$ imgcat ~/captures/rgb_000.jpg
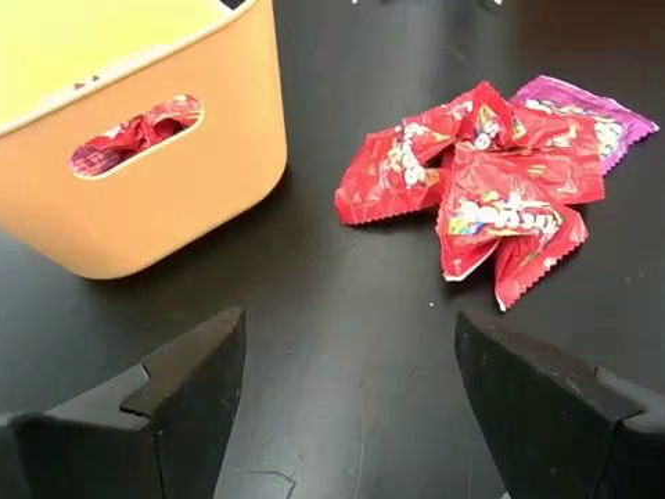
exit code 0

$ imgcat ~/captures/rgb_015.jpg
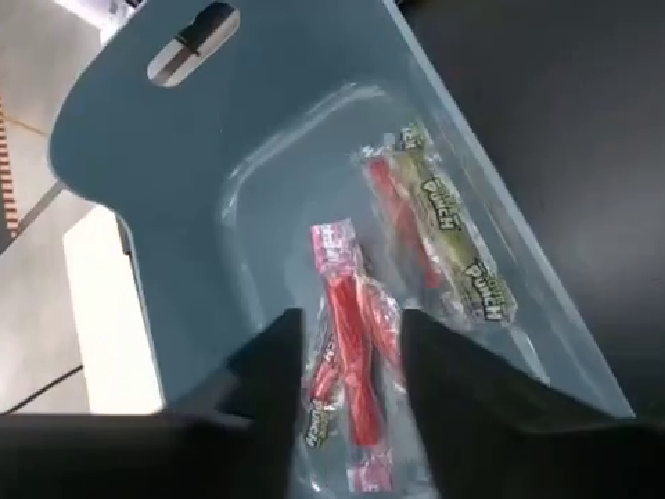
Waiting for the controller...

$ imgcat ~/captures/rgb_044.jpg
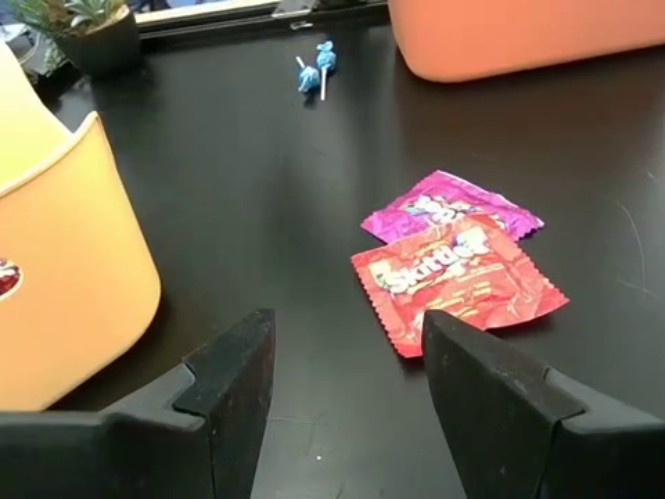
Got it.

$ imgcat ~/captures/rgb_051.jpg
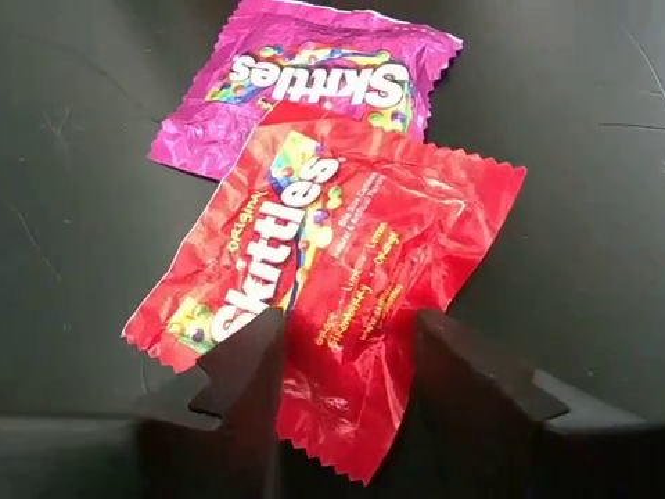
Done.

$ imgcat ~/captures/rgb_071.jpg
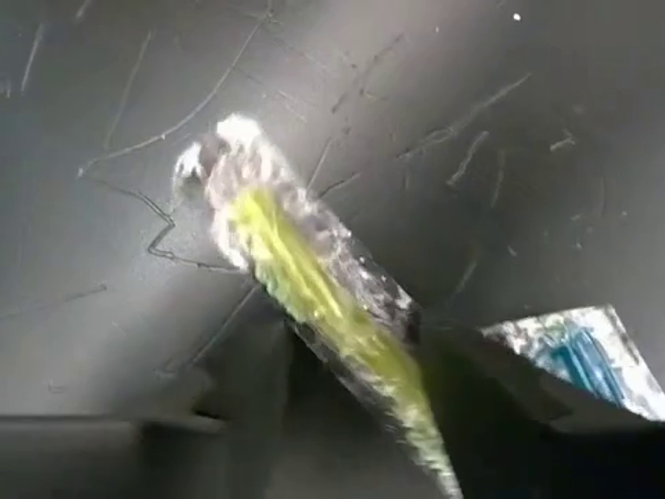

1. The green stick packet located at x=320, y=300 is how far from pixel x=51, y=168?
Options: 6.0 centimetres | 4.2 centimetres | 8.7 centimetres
6.0 centimetres
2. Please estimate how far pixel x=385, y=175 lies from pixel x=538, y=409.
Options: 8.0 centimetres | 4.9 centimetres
4.9 centimetres
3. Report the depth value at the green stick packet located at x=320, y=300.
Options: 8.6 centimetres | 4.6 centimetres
8.6 centimetres
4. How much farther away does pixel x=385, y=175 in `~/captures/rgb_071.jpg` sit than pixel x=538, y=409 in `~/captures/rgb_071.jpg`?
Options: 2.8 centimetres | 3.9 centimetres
2.8 centimetres
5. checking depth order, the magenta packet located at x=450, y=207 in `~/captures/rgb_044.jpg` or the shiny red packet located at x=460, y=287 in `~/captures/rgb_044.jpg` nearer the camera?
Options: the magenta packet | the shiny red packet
the shiny red packet
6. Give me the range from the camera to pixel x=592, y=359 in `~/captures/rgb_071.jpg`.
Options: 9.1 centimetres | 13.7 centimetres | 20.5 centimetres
9.1 centimetres
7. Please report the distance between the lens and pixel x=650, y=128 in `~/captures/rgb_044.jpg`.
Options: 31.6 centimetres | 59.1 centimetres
31.6 centimetres
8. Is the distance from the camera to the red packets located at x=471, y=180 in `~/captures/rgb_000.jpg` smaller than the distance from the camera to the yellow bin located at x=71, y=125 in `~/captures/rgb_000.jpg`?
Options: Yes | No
No
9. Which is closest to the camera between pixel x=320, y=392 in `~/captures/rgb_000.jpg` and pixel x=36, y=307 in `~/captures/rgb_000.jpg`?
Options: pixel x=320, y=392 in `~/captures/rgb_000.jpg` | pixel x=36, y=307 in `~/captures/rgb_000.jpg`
pixel x=320, y=392 in `~/captures/rgb_000.jpg`
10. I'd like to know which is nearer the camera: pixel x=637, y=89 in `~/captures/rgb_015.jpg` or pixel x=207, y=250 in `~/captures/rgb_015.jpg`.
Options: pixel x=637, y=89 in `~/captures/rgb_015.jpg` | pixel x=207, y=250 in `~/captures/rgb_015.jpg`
pixel x=637, y=89 in `~/captures/rgb_015.jpg`
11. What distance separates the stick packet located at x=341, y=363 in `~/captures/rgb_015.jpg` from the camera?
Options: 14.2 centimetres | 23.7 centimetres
23.7 centimetres
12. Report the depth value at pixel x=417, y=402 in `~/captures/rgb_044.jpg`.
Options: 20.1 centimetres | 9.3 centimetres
20.1 centimetres
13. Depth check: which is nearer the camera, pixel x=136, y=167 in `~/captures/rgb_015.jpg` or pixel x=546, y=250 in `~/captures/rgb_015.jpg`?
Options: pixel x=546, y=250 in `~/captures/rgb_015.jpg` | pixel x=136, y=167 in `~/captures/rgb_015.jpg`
pixel x=546, y=250 in `~/captures/rgb_015.jpg`
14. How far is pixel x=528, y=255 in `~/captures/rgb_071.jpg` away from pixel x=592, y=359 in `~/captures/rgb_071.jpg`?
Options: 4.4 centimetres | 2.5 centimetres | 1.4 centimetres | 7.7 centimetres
2.5 centimetres
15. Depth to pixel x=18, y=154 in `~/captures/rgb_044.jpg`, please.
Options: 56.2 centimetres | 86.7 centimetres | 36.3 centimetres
36.3 centimetres
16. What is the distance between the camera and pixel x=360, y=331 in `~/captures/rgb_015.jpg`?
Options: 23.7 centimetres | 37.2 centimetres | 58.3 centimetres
23.7 centimetres
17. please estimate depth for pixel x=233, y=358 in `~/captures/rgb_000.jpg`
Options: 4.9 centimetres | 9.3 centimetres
9.3 centimetres
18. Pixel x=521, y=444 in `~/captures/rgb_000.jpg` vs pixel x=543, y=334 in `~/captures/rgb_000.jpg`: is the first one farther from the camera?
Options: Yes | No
No
